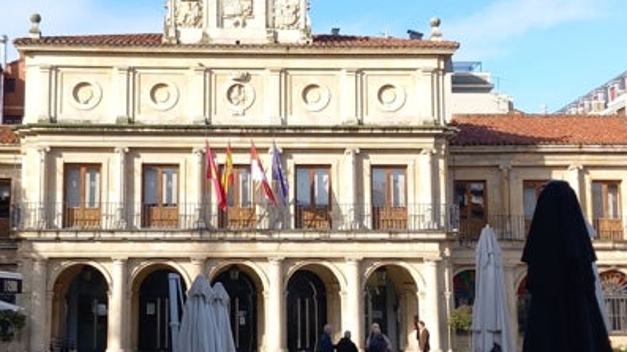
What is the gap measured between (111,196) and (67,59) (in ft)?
11.9

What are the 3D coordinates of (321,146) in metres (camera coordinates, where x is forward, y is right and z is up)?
(26.79, 0.20, 0.75)

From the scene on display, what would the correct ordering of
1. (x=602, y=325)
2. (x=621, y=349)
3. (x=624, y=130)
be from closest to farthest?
1. (x=602, y=325)
2. (x=621, y=349)
3. (x=624, y=130)

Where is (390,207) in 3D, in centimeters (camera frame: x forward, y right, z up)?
(2691, 193, -79)

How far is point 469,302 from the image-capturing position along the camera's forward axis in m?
28.3

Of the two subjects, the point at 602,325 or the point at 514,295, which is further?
the point at 514,295

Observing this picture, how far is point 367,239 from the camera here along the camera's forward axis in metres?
26.3

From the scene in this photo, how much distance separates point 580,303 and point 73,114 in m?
22.4

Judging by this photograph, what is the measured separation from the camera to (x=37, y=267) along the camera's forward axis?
25698 mm

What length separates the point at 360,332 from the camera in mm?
25827

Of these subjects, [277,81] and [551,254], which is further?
[277,81]

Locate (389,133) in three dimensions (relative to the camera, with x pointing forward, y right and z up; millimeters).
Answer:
(26783, 1885, 1061)

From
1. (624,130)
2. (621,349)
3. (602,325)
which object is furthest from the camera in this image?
(624,130)

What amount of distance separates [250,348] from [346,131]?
5967 millimetres

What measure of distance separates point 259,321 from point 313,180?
12.4 ft

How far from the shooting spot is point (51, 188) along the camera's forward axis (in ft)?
85.9

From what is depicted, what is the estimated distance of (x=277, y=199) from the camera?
1019 inches

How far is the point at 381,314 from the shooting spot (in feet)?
93.5

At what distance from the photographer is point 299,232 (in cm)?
2617

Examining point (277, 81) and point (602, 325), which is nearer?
point (602, 325)

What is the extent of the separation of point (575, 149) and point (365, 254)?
6967mm

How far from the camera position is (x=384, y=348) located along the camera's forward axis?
1740 cm

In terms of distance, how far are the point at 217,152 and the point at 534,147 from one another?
8.77m
